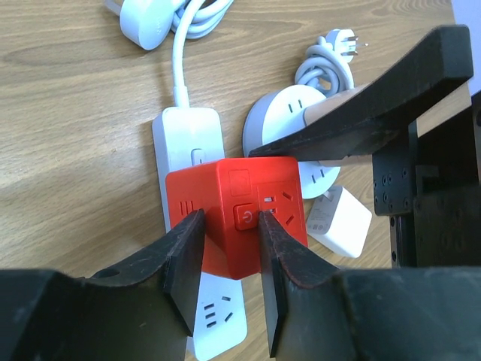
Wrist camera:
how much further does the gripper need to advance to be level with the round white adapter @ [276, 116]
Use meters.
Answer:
Around 0.112 meters
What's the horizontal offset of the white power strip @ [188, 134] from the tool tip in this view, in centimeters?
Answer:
3.1 centimeters left
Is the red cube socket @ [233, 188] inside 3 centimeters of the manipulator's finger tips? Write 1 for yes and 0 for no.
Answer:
1
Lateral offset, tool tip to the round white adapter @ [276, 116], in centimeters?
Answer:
3.4 centimeters right
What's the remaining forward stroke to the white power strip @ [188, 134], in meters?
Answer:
Around 0.070 meters
